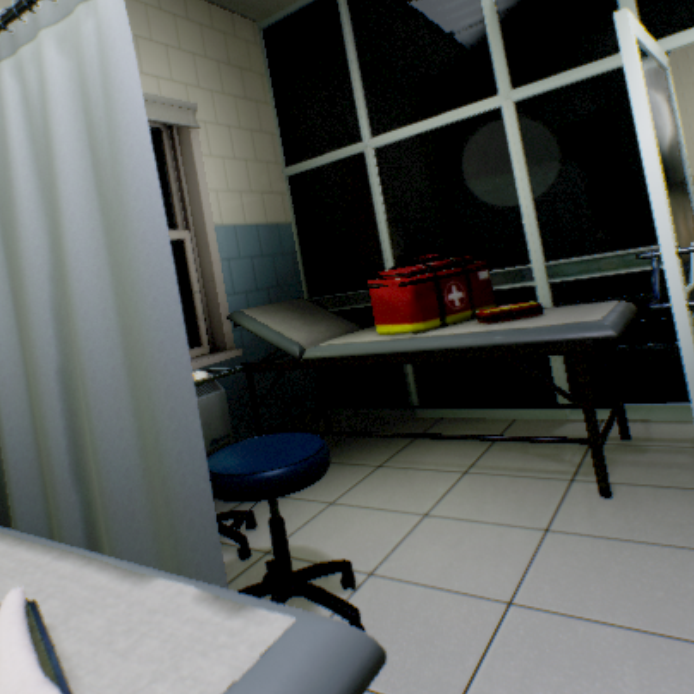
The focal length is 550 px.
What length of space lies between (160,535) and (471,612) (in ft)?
3.61

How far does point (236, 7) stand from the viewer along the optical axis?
3.84 metres

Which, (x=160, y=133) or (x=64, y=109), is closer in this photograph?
(x=64, y=109)

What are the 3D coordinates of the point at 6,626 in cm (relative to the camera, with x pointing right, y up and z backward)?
(-38, -30, -62)

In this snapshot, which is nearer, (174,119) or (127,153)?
(127,153)

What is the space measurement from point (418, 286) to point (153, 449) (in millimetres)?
1978

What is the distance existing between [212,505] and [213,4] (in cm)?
395

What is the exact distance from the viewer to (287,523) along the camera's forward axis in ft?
8.94

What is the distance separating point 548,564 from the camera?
83.3 inches

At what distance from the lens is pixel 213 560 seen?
1.19 metres

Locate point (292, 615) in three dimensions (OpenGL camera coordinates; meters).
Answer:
(-0.07, -0.30, -0.68)

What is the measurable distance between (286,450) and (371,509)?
1.06 m

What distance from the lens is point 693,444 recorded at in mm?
2986

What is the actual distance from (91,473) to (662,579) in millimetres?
1747

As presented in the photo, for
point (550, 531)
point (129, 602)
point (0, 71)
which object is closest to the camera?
point (129, 602)

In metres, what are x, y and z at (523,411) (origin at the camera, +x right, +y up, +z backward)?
(1.10, -0.38, -3.77)

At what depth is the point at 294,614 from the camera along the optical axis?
2.26 feet

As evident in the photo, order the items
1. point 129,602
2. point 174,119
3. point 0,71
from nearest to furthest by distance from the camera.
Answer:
point 129,602 < point 0,71 < point 174,119

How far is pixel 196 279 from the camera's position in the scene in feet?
11.9

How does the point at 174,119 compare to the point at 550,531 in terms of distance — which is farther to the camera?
the point at 174,119

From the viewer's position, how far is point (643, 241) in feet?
10.6

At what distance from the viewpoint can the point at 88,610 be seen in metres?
0.74

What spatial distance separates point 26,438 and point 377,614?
123 cm
